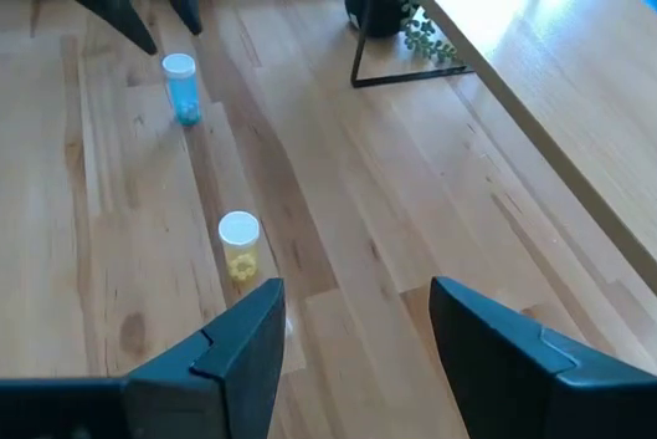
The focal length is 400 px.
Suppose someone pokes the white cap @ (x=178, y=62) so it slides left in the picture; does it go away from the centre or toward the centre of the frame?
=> away from the centre
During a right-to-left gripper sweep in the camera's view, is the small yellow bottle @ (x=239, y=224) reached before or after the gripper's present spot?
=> after
